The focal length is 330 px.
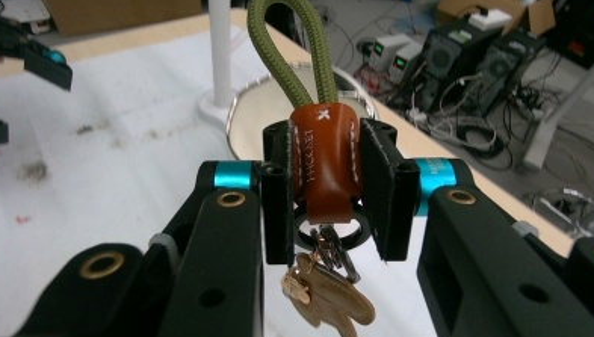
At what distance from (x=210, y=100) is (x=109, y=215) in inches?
6.79

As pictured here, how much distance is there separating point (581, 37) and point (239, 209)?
9.283ft

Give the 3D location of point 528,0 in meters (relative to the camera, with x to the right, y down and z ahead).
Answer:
(1.381, -1.002, 1.922)

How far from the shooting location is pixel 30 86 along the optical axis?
1.297 ft

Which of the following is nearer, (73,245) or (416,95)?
(73,245)

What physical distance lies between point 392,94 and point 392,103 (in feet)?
0.16

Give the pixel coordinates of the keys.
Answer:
[327, 292]

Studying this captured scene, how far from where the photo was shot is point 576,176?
136.5 cm

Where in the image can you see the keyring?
(322, 173)

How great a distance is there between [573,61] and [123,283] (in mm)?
2781

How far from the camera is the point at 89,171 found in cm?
32.2

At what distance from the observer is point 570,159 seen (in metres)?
1.44

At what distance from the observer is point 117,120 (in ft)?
1.23

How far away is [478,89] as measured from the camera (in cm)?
147.7

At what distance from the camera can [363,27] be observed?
211.3cm

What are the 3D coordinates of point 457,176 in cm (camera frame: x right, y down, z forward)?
(4.2, 0.2, 8.4)

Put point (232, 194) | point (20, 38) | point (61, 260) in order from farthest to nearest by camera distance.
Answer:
point (20, 38)
point (61, 260)
point (232, 194)

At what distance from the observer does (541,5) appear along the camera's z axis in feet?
6.49

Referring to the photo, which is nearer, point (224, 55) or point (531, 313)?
point (531, 313)
